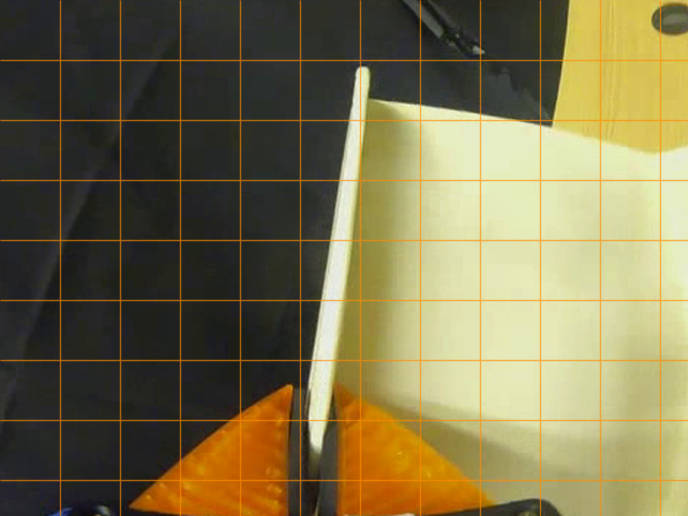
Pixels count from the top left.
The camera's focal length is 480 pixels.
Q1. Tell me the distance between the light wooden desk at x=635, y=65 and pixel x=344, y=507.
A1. 53.5 centimetres

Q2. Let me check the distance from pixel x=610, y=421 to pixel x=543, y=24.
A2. 80.5 centimetres

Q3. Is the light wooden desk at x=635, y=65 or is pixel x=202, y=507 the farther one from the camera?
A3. the light wooden desk at x=635, y=65

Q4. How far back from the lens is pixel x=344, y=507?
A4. 9.0 centimetres

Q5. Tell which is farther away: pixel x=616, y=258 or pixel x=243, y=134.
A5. pixel x=243, y=134

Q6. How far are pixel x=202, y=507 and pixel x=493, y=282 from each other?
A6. 15.2 centimetres

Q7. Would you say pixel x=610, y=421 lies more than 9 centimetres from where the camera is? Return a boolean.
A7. true

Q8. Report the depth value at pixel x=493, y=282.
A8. 19.8 centimetres

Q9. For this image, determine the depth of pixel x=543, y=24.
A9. 71.6 centimetres

